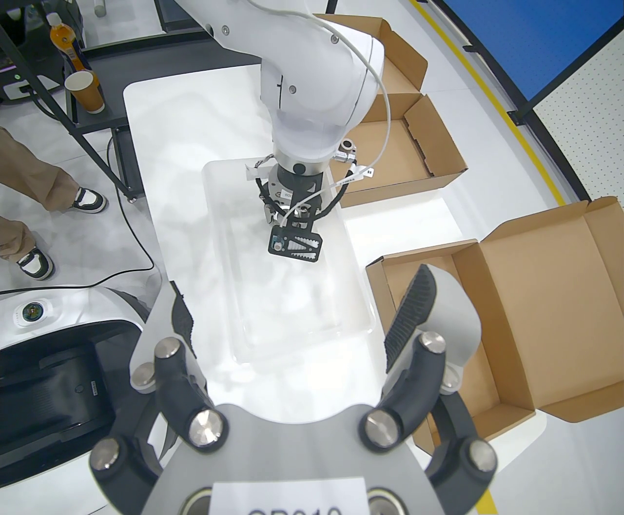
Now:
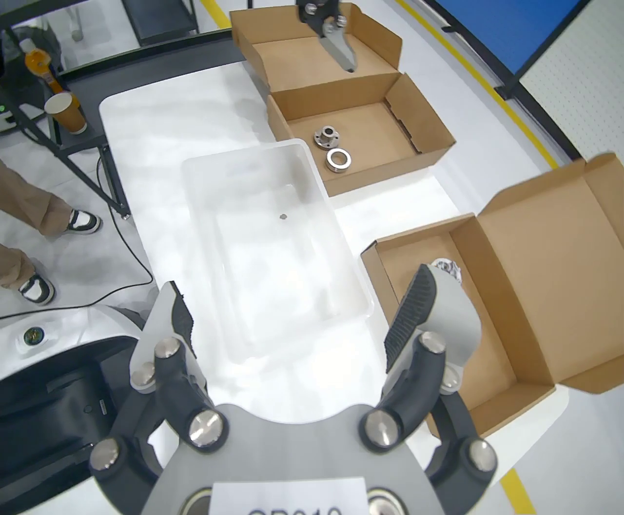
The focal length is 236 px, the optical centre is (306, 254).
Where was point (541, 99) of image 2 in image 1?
[552, 129]
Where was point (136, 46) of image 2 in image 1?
[160, 30]
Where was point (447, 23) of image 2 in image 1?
[469, 42]
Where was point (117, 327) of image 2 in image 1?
[116, 310]
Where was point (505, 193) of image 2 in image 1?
[509, 224]
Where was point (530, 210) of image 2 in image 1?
[531, 243]
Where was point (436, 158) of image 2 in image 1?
[447, 182]
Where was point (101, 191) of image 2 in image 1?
[110, 172]
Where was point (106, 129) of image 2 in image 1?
[129, 116]
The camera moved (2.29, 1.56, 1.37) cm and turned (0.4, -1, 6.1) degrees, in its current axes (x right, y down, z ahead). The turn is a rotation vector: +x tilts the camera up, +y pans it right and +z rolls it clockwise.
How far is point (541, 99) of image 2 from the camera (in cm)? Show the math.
Match in image 1: (552, 129)
Lens distortion: too large to triangulate
Depth ≈ 122.4 cm
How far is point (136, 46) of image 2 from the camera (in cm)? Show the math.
Match in image 1: (160, 30)
Lens distortion: too large to triangulate
Depth ≈ 120.9 cm
